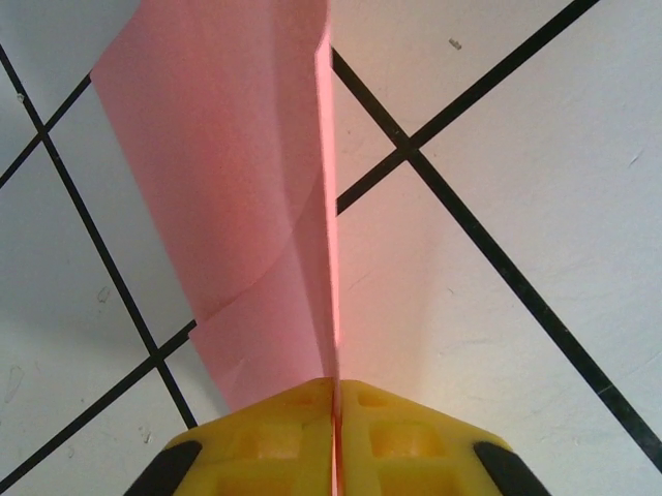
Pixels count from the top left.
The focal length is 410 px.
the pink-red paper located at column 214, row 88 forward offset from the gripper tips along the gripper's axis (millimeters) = 66
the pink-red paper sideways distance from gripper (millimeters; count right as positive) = -37
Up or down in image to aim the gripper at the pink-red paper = up
